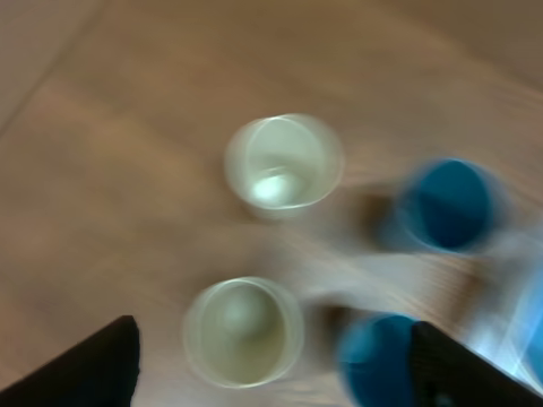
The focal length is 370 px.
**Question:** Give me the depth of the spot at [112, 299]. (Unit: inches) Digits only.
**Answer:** 19.0

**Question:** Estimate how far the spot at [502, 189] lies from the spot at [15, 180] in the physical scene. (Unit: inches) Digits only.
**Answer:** 26.9

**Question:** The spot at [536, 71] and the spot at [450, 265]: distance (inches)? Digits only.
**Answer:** 12.9

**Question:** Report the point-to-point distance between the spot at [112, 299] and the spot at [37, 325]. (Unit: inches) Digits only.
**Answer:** 3.9

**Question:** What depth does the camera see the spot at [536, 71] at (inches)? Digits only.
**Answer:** 21.3

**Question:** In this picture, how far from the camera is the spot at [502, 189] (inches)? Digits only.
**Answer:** 20.0

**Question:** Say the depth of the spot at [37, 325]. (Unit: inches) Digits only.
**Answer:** 18.7

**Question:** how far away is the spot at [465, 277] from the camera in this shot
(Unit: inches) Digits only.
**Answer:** 19.1

